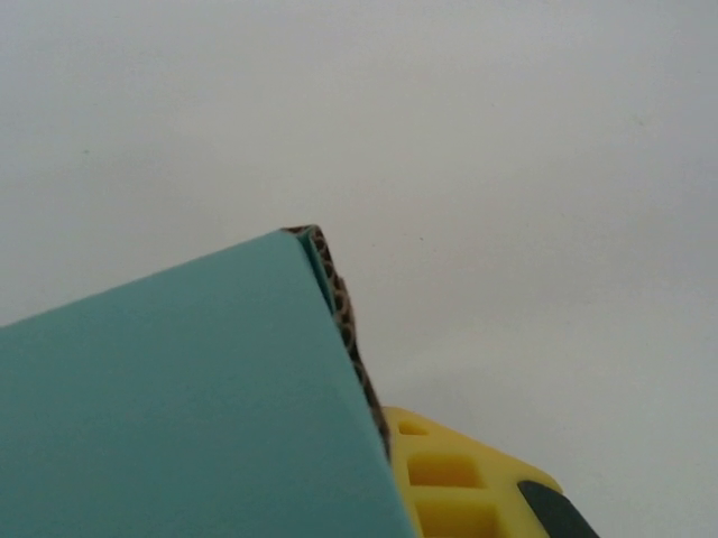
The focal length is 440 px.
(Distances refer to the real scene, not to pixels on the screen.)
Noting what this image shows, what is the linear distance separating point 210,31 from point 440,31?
141 mm

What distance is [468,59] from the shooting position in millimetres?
272

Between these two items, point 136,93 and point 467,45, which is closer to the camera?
point 136,93

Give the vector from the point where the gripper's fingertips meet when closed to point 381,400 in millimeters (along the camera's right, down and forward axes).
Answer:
(8, 24, 104)

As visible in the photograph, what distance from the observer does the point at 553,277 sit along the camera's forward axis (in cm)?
22.9

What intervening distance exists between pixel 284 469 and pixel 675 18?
396 millimetres

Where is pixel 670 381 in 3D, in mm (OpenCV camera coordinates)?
(155, 57, 217)

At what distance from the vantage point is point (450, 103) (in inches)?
10.19

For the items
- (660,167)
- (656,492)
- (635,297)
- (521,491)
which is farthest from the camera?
(660,167)

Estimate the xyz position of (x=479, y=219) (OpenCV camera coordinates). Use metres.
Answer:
(0.064, -0.026, 0.235)

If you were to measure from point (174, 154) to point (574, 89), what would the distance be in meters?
0.243

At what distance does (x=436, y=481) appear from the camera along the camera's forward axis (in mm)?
72

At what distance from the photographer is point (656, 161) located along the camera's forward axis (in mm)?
263

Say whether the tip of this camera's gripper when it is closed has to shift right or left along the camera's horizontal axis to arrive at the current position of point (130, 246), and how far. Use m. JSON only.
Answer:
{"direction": "left", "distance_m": 0.111}

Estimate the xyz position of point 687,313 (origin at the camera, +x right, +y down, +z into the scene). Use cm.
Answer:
(17.4, 2.4, 23.1)

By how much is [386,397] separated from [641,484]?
124 millimetres

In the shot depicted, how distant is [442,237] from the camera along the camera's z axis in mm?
229

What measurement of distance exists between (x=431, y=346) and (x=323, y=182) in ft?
0.332

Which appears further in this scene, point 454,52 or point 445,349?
point 454,52

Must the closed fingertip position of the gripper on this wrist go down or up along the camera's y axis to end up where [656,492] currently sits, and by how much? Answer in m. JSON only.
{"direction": "down", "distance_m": 0.067}

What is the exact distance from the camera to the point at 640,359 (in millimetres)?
220

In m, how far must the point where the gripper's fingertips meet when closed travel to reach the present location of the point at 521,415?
0.136

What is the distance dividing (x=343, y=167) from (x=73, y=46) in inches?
6.52

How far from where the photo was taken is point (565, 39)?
0.946 feet

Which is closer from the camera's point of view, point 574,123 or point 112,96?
point 112,96

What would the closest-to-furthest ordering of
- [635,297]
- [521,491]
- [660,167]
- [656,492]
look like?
[521,491] → [656,492] → [635,297] → [660,167]

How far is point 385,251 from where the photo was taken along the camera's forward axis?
8.76 inches
